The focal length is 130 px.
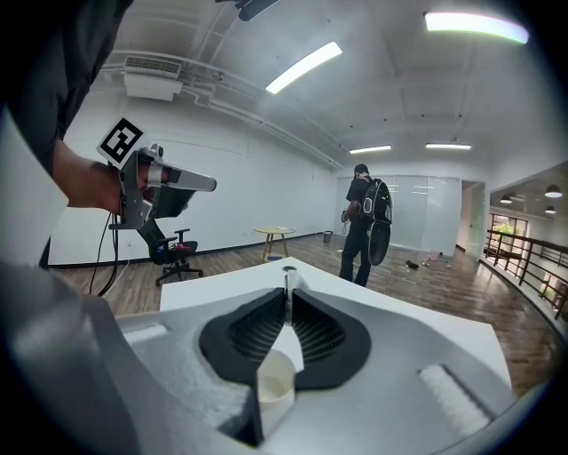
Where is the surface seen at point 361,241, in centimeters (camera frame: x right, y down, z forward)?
(75.5, 15.3, 128.8)

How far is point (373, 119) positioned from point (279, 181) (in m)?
2.95

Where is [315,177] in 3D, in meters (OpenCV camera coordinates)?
(0.854, -1.546, 4.056)

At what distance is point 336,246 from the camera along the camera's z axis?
3334 mm

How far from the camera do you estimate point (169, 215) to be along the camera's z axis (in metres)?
0.20

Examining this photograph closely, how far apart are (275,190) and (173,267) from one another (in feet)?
8.24

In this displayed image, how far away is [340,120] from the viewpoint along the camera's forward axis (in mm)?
2881

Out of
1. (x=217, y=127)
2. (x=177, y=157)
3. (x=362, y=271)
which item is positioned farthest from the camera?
(x=217, y=127)

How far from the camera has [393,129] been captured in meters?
2.46

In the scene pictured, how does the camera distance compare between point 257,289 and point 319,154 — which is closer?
point 257,289

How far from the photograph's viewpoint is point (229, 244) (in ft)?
8.42

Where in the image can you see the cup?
(275, 383)

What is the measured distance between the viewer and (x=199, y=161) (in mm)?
1928

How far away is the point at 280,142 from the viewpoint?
3007 mm

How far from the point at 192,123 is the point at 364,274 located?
3397 mm

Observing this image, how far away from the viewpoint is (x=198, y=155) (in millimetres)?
1895

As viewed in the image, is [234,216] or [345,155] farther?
[345,155]

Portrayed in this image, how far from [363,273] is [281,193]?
100.20 inches
